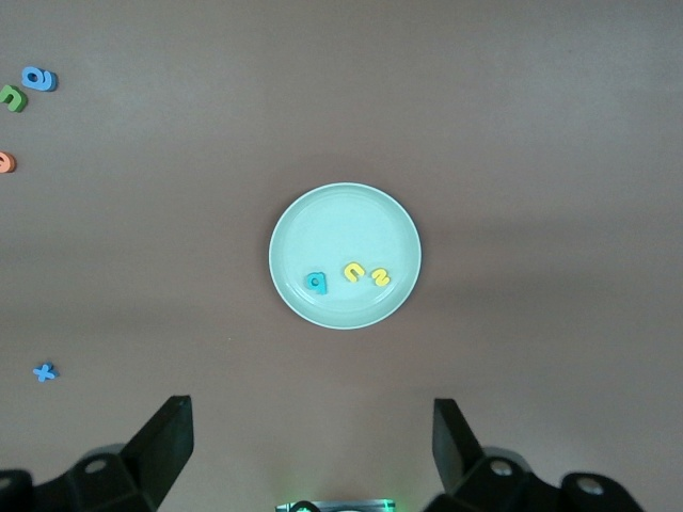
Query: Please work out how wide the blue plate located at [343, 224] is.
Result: 19.8 cm
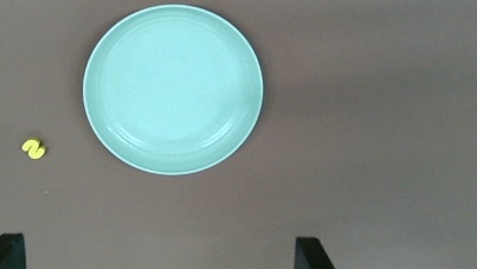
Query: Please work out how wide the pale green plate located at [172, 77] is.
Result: 19.8 cm
